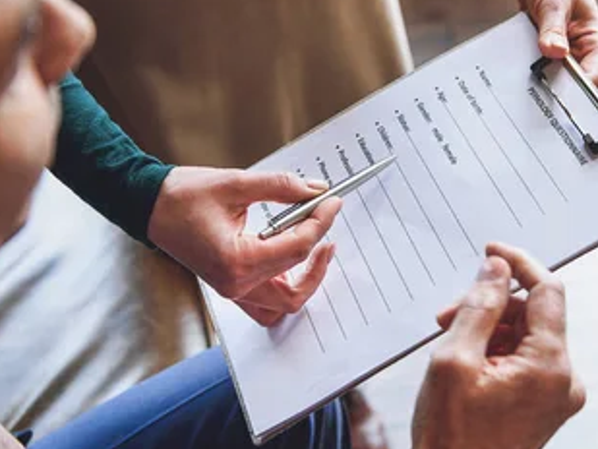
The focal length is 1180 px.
Question: Give me the range from the camera to the clipboard at (440,211). (Unit: mm) Format: JSON
Answer: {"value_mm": 780}

Question: Give me the range from the camera to the metal clip on clipboard at (593,99). (Unit: mm) Format: JSON
Answer: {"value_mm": 765}

Question: Give me the range from the camera to the silver pen. (Unit: mm) Format: JSON
Answer: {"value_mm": 795}

Question: how long the clipboard at (440,211) is (mm)? Format: JSON
Answer: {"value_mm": 303}

